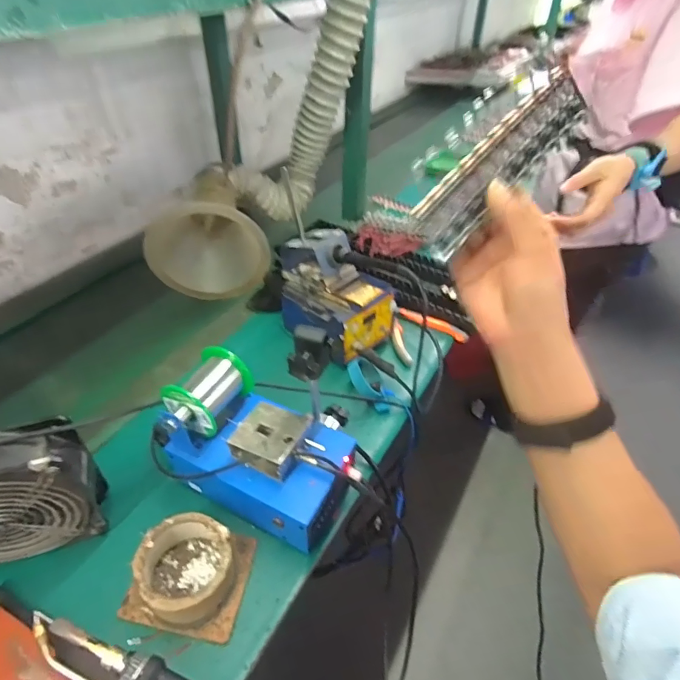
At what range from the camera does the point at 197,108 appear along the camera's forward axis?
101.4 centimetres

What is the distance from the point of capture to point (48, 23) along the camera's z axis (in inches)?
15.10

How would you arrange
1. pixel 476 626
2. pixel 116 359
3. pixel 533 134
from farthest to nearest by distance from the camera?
pixel 476 626 > pixel 116 359 > pixel 533 134

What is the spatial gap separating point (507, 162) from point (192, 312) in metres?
0.550

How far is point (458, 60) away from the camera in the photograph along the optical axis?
199.0cm

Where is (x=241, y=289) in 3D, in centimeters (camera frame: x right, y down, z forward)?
(-16.2, -8.2, 70.1)

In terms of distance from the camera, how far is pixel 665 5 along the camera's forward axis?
74.6 centimetres

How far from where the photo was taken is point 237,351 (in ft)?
2.202

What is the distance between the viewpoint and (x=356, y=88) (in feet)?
2.745

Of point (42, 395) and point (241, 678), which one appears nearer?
point (241, 678)

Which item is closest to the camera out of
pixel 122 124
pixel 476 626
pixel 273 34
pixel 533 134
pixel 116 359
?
pixel 533 134

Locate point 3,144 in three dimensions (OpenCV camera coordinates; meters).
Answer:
(-0.583, -0.337, 0.718)

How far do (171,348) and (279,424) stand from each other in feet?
1.160

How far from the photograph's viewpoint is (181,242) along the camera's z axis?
0.660m

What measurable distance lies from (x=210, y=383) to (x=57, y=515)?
19.1cm

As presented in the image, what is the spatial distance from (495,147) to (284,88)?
1.167m

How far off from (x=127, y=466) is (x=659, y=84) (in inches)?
38.31

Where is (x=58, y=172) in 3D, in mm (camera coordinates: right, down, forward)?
(-549, -324, 816)

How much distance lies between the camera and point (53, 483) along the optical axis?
36.9cm

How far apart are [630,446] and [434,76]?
80.35 inches

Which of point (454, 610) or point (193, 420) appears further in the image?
point (454, 610)

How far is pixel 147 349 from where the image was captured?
708mm

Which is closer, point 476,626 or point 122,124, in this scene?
point 476,626
